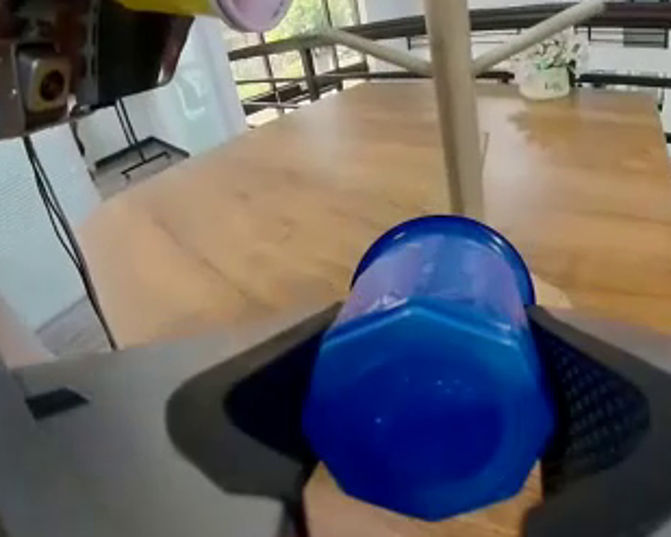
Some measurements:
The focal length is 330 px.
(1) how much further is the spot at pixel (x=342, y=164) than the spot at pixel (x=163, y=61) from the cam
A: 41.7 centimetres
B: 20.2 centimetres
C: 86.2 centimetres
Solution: A: 41.7 centimetres
